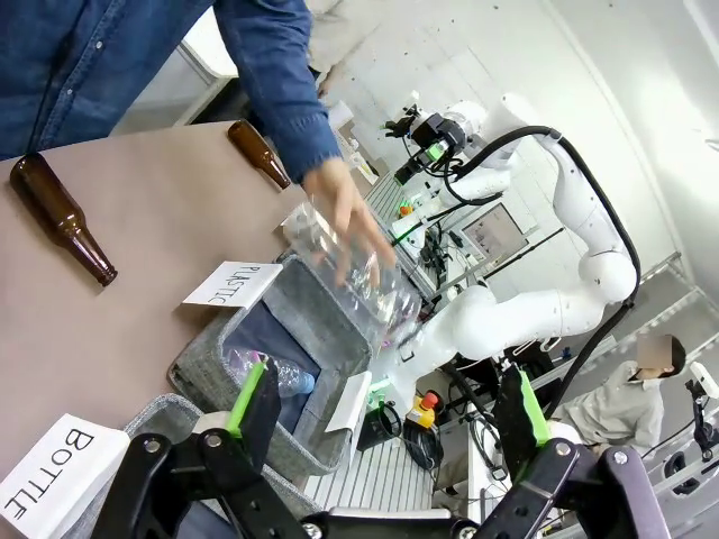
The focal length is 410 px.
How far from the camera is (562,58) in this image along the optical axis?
253.8 centimetres

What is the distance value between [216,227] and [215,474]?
2.138ft

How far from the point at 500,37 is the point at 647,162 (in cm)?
150.9

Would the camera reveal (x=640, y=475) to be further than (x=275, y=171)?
No

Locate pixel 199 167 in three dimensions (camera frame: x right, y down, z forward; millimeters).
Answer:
(-312, -210, 736)

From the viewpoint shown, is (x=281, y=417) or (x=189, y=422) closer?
(x=189, y=422)

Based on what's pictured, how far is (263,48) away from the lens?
1.636 feet

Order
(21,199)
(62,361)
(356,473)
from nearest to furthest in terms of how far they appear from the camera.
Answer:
(62,361), (21,199), (356,473)

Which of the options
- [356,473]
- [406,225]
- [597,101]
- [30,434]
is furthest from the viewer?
[597,101]

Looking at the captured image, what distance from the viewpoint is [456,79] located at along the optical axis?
284.5 cm

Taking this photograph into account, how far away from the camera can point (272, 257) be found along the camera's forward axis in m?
0.777

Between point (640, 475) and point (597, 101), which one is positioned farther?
point (597, 101)

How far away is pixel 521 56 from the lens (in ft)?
8.642

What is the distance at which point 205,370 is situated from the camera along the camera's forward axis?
1.395ft

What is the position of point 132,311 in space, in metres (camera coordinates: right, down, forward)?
(-0.285, 0.045, 0.455)

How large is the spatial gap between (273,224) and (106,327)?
1.572 feet

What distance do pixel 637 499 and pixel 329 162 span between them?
0.523 meters

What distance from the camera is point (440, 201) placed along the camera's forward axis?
6.389 ft

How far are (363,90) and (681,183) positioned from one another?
2564mm

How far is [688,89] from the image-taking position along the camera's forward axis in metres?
1.606

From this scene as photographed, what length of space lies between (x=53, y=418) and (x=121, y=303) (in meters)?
0.179

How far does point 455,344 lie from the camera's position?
88.6 centimetres

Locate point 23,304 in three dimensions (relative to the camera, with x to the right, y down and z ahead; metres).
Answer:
(-0.360, 0.031, 0.329)
